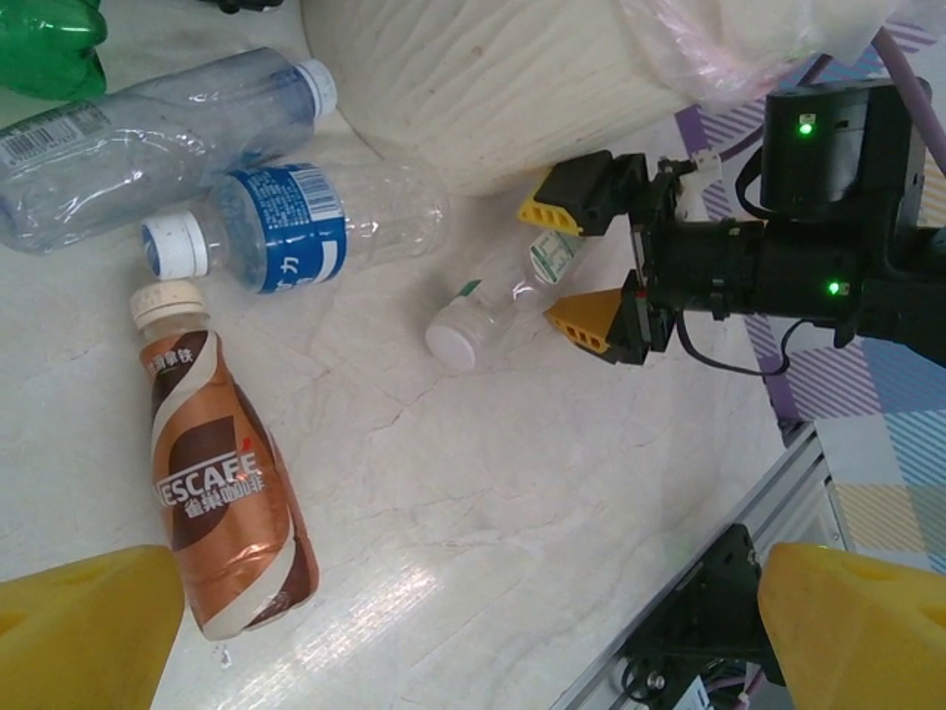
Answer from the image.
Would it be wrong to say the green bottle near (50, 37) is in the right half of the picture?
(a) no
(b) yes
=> b
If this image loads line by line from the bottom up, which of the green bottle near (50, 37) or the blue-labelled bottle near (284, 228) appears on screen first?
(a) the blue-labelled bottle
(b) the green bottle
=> a
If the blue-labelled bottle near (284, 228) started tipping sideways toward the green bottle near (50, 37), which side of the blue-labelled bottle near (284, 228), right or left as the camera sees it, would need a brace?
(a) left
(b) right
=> a
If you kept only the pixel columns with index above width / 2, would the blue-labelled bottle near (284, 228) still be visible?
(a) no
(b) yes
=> a
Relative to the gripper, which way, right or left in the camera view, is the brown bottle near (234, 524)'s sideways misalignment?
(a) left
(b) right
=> a
